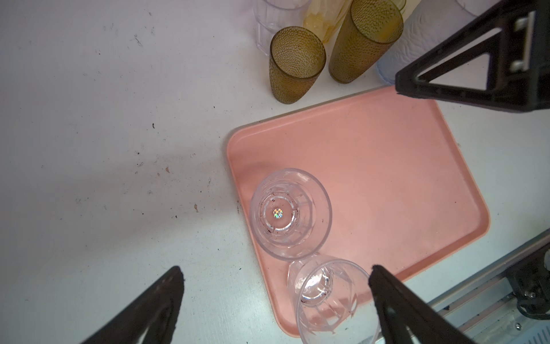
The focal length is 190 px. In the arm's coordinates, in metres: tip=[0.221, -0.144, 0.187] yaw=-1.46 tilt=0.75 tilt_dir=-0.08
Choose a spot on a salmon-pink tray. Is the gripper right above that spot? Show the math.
Salmon-pink tray: pixel (375, 144)
Spot straight below the gripper: (254, 244)
Error right in the picture: about 0.196 m
Error up in the picture: about 0.144 m
Picture right, in the arm's axes = (cos(yaw), sin(yaw)) = (cos(-1.46), sin(-1.46)) = (0.111, -0.994)
Picture up, in the arm's axes = (-sin(yaw), cos(yaw)) = (0.994, 0.111)
Move = error right * picture right + error up * picture up = 0.196 * (0.111, -0.994) + 0.144 * (0.994, 0.111) = (0.165, -0.179) m
Goal = tip + move = (0.221, -0.144) + (0.165, -0.179) = (0.386, -0.323) m
Length of the move = sqrt(0.165^2 + (-0.179)^2) = 0.243 m
Lined up (within 0.02 m)? 0.243 >= 0.02, so no
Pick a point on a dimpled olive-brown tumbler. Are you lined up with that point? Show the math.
Dimpled olive-brown tumbler: pixel (296, 49)
Spot straight below the gripper: (254, 244)
Error right in the picture: about 0.046 m
Error up in the picture: about 0.235 m
Picture right, in the arm's axes = (cos(yaw), sin(yaw)) = (cos(-1.46), sin(-1.46)) = (0.111, -0.994)
Picture up, in the arm's axes = (-sin(yaw), cos(yaw)) = (0.994, 0.111)
Move = error right * picture right + error up * picture up = 0.046 * (0.111, -0.994) + 0.235 * (0.994, 0.111) = (0.239, -0.020) m
Goal = tip + move = (0.221, -0.144) + (0.239, -0.020) = (0.460, -0.164) m
Length of the move = sqrt(0.239^2 + (-0.020)^2) = 0.240 m
Lined up (within 0.02 m)? 0.240 >= 0.02, so no
